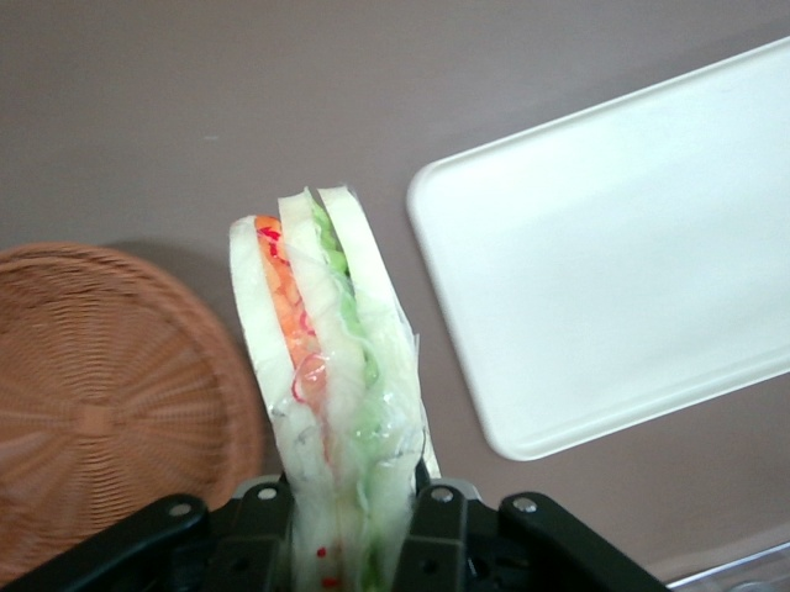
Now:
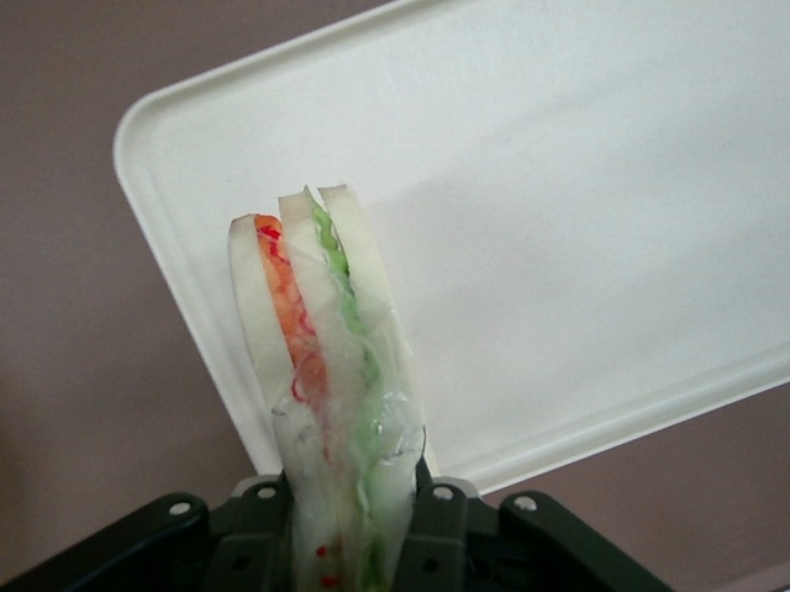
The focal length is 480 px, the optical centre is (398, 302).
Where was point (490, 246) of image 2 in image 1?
[631, 255]
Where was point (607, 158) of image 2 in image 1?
[708, 200]
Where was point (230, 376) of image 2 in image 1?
[458, 338]
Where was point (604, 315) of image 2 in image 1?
[707, 303]
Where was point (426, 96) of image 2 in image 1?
[592, 161]
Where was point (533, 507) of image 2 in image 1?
on the gripper
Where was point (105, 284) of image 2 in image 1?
hidden
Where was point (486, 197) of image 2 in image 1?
[629, 224]
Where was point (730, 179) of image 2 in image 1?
out of view
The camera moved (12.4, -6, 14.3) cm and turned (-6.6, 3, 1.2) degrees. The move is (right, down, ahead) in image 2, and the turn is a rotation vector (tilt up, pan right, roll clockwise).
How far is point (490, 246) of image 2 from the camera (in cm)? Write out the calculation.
Same point in image 1: (631, 255)
Lens distortion: small
Without the rotation = (631, 255) rotated by (6.6, -3, -1.2) degrees = (603, 195)
Disparity in x = 603 - 490 = 113 px
Pixels from centre = 603 - 398 = 205 px
Depth = (focal length * move right - pixels from centre * move ahead) / disparity = (480 * 12.4 - 205 * 14.3) / 113 = (5952 - 2931.5) / 113 = 3020.5 / 113 = 26.7 cm
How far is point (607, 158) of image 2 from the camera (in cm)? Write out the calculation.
Same point in image 1: (708, 200)
Lens distortion: small
Without the rotation = (708, 200) rotated by (6.6, -3, -1.2) degrees = (680, 138)
Disparity in x = 680 - 607 = 73 px
Pixels from centre = 680 - 398 = 282 px
Depth = (focal length * move right - pixels from centre * move ahead) / disparity = (480 * 12.4 - 282 * 14.3) / 73 = (5952 - 4032.6) / 73 = 1919.4 / 73 = 26.3 cm
